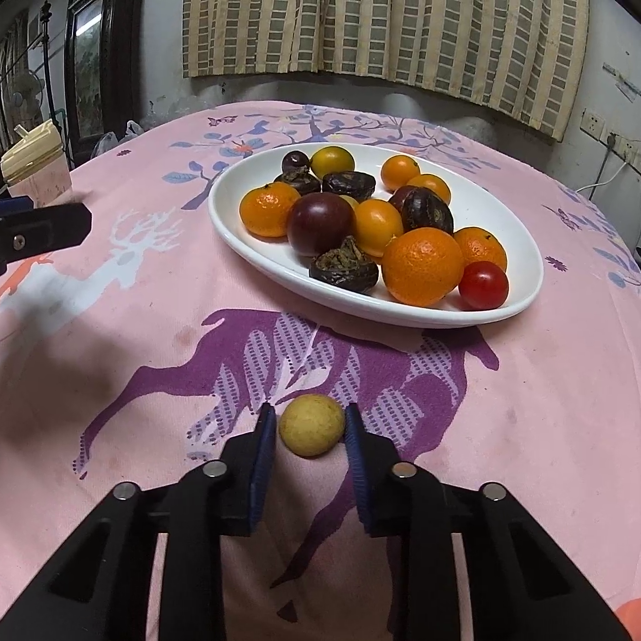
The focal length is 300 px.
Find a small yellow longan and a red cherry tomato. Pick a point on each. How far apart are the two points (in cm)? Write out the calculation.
Small yellow longan: at (311, 425), depth ≈ 11.1 cm
Red cherry tomato: at (482, 285), depth ≈ 14.3 cm
Offset in the image plane ≈ 11.1 cm
Depth offset = 14.3 - 11.1 = 3.2 cm
Total distance = √(offset in the image plane² + depth offset²) = √(11.1² + 3.2²) = 11.6 cm
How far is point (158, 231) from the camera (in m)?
0.217
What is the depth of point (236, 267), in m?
0.186
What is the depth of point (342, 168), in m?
0.243
